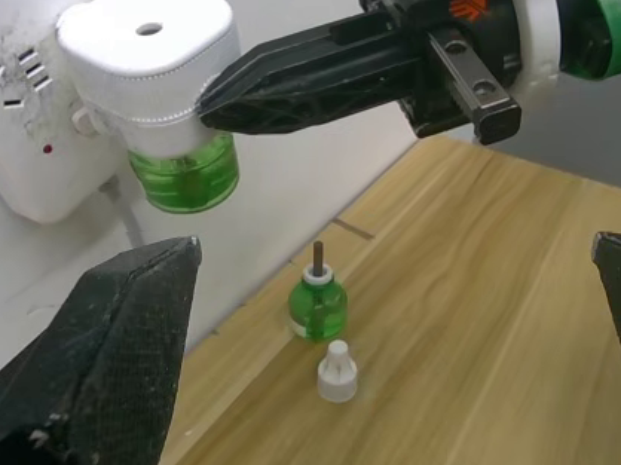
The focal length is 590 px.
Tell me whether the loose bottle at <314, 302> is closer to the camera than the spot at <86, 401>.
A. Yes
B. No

B

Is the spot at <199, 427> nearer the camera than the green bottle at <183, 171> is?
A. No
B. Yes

A

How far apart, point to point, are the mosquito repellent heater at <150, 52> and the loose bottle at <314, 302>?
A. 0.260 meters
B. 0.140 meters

A

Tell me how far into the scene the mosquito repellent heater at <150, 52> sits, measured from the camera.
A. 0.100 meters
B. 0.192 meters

B

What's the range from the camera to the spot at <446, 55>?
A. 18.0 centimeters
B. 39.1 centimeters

A

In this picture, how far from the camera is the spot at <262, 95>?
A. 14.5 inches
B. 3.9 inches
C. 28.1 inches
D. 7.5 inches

D

